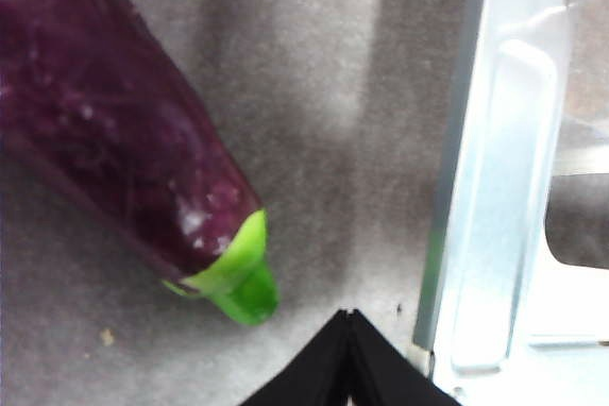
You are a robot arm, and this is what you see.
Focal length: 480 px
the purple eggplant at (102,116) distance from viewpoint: 8.0 cm
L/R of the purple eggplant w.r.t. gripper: left
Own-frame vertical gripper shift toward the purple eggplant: up
